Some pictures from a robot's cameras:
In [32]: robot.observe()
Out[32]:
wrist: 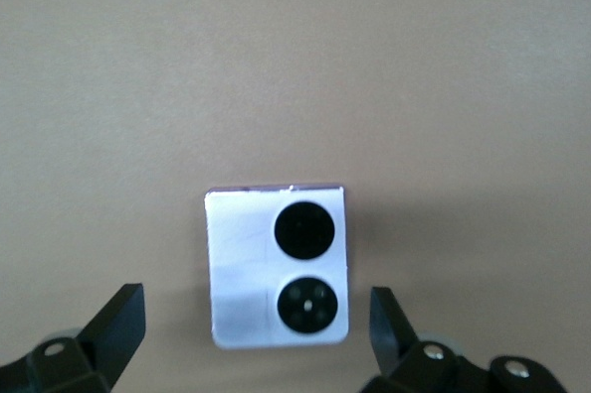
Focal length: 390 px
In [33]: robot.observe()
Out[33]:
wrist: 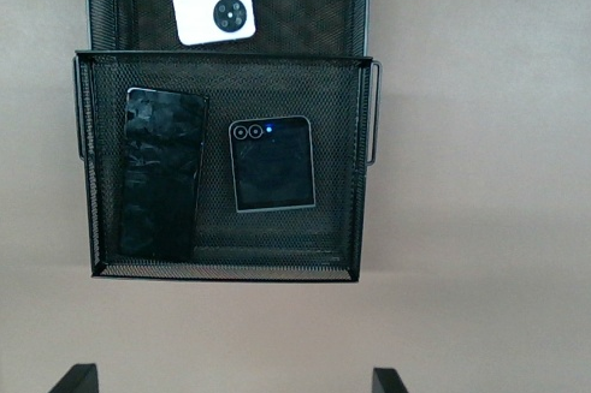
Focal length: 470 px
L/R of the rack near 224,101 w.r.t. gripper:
Left
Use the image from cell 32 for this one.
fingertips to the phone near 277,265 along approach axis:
4 cm
